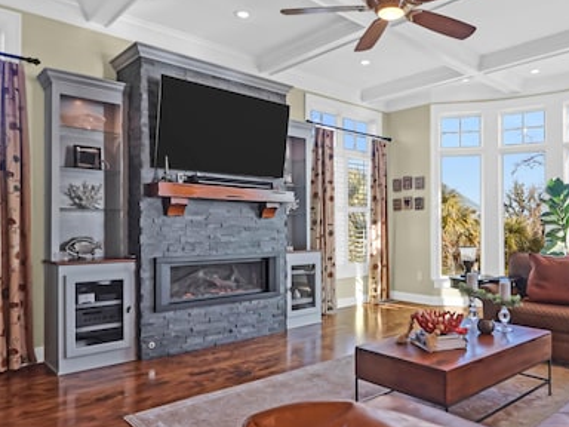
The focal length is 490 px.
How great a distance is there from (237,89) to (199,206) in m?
1.30

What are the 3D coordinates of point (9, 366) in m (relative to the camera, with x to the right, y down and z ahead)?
(-2.18, 1.24, 4.22)

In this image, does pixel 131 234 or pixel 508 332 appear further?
pixel 131 234

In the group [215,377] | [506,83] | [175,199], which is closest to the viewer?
[215,377]

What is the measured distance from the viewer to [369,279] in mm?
7094

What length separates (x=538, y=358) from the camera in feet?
10.1

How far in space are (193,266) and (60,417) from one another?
1970 mm

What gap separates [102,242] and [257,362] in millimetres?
1869

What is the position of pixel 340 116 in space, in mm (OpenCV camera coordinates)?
(814, -1383, 6934)

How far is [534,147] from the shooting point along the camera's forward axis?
628 centimetres

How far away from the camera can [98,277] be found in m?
4.36

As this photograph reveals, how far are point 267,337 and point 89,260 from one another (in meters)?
1.88

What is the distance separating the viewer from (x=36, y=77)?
4523 millimetres

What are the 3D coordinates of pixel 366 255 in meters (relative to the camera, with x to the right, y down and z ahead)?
(1.25, 0.63, 7.16)

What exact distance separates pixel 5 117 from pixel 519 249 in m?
5.96

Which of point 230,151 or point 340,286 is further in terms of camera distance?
point 340,286

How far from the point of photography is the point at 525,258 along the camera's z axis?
4639mm

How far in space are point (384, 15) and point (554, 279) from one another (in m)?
2.82

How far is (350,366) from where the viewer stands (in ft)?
13.1

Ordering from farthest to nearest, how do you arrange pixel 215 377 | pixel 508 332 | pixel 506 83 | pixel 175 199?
pixel 506 83 → pixel 175 199 → pixel 215 377 → pixel 508 332

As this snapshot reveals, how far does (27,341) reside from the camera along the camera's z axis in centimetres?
438

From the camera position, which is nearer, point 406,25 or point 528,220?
point 406,25

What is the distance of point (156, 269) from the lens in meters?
4.65
